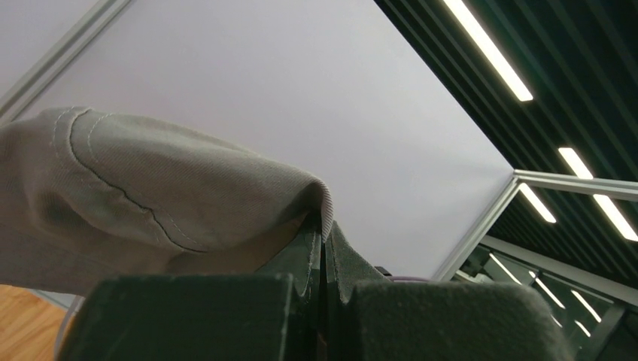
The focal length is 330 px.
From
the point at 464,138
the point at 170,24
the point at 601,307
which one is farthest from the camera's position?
the point at 601,307

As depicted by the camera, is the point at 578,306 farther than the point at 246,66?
Yes

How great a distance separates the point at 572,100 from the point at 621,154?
50.1 cm

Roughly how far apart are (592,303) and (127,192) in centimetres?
496.8

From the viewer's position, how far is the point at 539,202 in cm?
333.3

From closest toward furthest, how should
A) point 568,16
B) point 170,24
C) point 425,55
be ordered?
point 170,24
point 568,16
point 425,55

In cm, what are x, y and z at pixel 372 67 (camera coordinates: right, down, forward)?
(11.8, -28.8, 80.0)

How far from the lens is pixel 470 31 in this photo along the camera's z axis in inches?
84.54

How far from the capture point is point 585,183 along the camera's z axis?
0.765 metres

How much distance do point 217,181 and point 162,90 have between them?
2.148 ft

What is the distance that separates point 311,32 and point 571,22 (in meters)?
1.735

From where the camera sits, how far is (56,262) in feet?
0.516

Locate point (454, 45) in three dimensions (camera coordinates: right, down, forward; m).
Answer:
(0.992, -1.056, 2.460)

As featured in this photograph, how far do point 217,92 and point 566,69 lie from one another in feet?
7.035

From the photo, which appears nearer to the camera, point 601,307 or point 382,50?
point 382,50

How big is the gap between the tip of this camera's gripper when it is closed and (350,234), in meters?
0.710

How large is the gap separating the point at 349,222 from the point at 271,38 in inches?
18.84

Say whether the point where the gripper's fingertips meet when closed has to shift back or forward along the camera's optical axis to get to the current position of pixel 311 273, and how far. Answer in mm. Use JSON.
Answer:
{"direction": "back", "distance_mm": 67}

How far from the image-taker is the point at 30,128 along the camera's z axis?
13.2 cm

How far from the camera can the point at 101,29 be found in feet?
2.064

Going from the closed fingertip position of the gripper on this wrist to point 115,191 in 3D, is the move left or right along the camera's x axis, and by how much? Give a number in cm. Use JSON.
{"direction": "left", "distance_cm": 8.8}

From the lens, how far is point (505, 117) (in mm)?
2701

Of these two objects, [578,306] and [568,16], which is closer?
[568,16]

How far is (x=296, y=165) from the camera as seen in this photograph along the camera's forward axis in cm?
78.3

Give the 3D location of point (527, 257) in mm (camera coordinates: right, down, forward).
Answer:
(2645, 963, 4192)

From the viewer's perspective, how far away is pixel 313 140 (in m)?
0.785

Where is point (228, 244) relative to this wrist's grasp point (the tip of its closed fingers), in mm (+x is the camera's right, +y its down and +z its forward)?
(-44, 10, 2)
